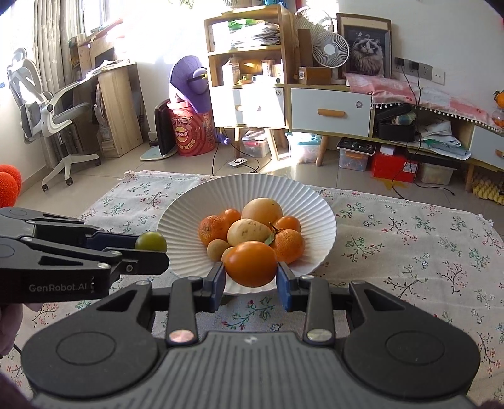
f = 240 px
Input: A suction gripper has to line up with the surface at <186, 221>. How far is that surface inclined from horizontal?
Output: approx. 27°
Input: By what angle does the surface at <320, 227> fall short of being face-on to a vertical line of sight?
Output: approx. 28°
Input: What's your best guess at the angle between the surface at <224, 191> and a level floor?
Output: approx. 29°
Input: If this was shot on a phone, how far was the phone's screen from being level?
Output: approx. 56°
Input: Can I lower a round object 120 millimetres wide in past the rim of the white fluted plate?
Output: yes
